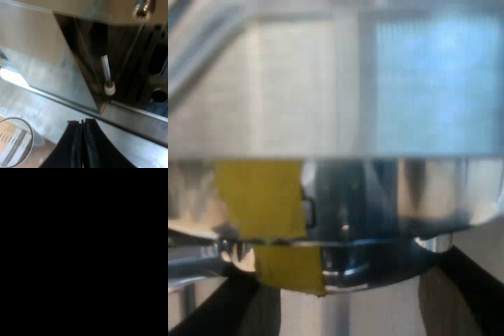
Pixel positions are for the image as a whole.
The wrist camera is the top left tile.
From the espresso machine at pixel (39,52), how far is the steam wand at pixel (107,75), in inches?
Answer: roughly 2.9 in
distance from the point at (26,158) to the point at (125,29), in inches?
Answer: roughly 6.9 in
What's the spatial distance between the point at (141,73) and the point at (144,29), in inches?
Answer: roughly 2.9 in
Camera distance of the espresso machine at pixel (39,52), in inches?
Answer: roughly 8.0 in
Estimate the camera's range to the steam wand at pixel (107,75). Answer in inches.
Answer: roughly 8.7 in
